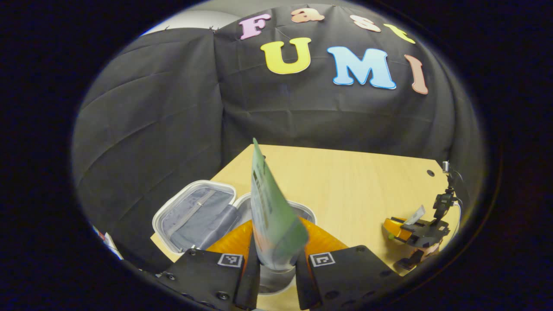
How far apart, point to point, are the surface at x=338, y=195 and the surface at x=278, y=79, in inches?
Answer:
36.0 inches.
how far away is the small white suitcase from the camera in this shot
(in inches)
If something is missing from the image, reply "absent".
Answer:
14.7 inches.
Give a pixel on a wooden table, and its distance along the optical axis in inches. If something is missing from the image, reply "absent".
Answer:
x=358, y=185, 18.6 inches
